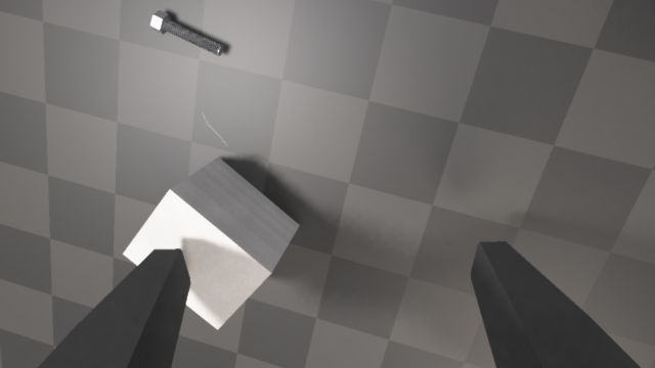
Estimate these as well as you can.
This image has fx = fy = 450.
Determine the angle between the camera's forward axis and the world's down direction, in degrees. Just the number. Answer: 23
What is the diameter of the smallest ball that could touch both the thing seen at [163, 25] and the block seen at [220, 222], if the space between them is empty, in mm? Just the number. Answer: 28
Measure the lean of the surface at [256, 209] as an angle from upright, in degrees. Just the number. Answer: 0
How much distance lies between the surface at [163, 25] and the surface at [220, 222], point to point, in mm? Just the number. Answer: 53
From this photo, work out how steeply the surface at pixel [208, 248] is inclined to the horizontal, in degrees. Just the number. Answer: 0
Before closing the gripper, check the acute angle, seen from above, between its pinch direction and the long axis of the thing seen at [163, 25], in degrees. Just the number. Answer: 25
